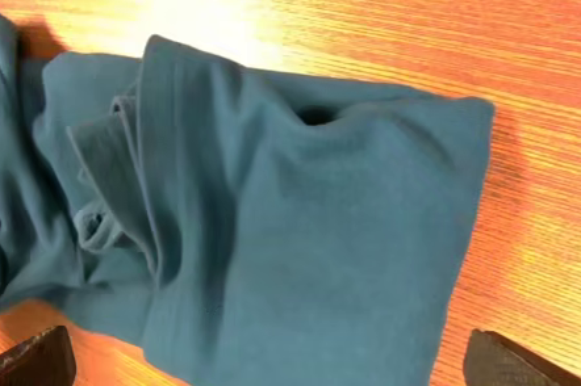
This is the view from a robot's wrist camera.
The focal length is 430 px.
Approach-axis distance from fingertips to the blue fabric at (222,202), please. 0.122 metres
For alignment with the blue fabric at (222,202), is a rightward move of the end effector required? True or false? false
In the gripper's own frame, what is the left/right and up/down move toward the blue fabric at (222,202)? left by 0.029 metres, down by 0.023 metres
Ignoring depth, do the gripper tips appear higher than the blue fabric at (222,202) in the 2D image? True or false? false
